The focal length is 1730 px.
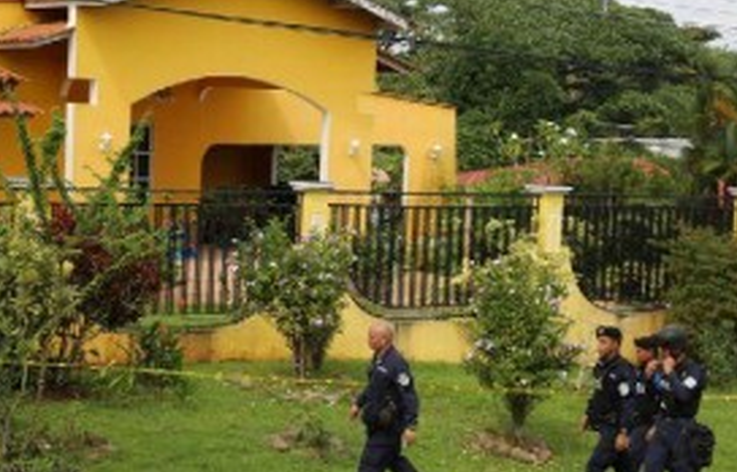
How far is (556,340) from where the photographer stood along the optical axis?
14895 millimetres

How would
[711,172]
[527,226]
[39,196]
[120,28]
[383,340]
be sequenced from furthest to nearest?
[711,172]
[120,28]
[527,226]
[39,196]
[383,340]

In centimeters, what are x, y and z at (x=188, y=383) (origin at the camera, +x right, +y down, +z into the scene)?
(-169, 138, 1613)

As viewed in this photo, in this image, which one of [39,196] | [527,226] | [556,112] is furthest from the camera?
[556,112]

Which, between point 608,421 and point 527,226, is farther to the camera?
point 527,226

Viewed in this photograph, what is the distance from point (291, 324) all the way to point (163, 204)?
1.91 m

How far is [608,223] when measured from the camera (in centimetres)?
2057

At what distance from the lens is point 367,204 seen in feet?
61.4

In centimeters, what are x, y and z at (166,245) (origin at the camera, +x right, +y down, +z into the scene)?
(-174, 8, 1490)

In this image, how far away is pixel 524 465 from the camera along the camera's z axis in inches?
586

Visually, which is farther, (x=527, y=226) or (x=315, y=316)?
(x=527, y=226)

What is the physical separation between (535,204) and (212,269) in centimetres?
415

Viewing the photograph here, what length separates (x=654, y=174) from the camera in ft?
95.3

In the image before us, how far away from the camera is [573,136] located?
30485 millimetres

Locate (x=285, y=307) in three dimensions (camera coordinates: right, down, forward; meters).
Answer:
(-0.80, 0.70, 16.70)

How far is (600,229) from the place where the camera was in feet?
67.4

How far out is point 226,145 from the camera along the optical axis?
105 feet

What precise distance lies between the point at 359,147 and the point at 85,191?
40.4 ft

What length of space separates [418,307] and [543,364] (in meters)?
4.58

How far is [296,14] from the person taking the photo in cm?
2563

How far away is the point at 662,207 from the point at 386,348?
9618mm

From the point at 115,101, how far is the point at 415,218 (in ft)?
21.2

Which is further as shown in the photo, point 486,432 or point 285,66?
point 285,66
